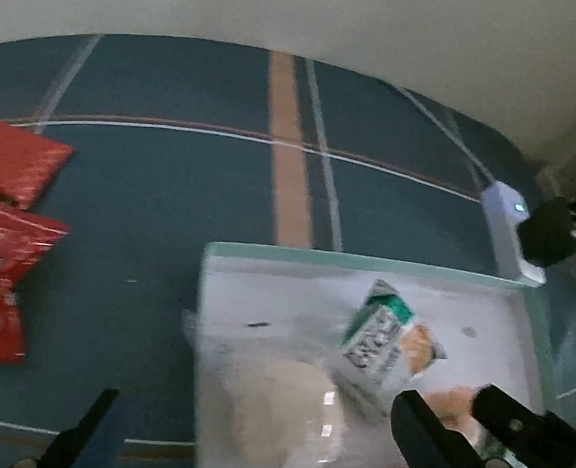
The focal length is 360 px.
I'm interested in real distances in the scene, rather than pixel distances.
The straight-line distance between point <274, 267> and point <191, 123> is 5.7 inches.
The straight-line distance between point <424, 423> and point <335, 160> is 9.6 inches.
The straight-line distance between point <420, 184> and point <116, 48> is 13.1 inches.
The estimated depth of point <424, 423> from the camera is 3.3 inches.
